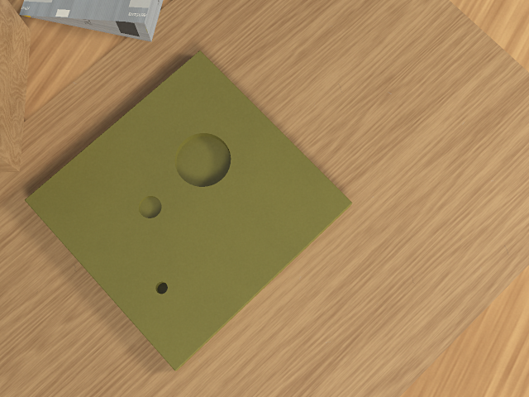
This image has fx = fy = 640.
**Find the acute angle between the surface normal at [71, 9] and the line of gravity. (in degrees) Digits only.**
16

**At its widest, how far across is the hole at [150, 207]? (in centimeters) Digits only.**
1.5

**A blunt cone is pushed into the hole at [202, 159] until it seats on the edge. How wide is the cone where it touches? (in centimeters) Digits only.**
3.7

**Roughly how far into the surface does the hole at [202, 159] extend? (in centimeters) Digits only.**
0.7

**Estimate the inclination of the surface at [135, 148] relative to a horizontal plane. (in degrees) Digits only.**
0

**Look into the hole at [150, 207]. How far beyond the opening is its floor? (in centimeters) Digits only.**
0.3

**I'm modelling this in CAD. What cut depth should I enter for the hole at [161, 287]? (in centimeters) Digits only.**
0.7

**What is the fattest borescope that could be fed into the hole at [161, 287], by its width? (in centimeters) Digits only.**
0.8

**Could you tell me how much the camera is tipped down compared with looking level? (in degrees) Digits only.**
77

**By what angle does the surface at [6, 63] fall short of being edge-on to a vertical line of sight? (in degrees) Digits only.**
0

